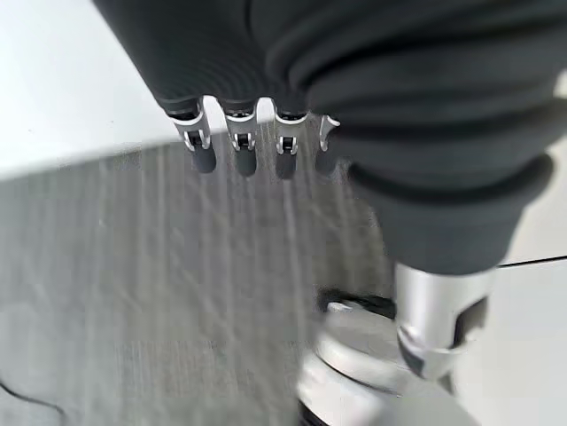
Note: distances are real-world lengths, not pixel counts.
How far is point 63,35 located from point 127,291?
1.614ft

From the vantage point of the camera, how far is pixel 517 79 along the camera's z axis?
4.2 centimetres

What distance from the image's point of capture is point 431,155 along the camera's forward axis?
5.5 cm

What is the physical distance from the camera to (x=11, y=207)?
727 millimetres

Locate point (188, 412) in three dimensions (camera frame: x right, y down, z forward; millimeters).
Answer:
(-208, 381, 574)

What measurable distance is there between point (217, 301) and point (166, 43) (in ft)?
1.929

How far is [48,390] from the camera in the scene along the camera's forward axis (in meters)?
0.628

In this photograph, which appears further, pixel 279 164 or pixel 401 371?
pixel 401 371

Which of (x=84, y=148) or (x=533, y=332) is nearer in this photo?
(x=533, y=332)

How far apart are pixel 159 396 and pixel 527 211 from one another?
2.349ft

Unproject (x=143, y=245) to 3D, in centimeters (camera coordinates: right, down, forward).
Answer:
(-34.3, 4.0, 65.1)

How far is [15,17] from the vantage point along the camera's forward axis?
36.0 centimetres

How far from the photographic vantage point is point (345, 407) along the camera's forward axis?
235 mm

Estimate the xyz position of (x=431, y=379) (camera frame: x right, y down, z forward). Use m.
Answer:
(0.050, 0.053, 0.098)

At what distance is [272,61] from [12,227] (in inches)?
38.17

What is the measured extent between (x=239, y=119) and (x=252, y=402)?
0.582 meters

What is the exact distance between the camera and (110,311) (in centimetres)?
63.7

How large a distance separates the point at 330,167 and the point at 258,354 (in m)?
0.512

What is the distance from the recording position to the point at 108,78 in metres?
0.489

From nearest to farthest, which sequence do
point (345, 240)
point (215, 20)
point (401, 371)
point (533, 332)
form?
point (215, 20)
point (401, 371)
point (533, 332)
point (345, 240)

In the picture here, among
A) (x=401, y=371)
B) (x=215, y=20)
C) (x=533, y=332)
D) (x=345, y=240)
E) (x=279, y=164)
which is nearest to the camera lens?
(x=215, y=20)

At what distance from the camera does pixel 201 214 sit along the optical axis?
64.1cm

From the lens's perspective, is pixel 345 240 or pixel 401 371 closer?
pixel 401 371
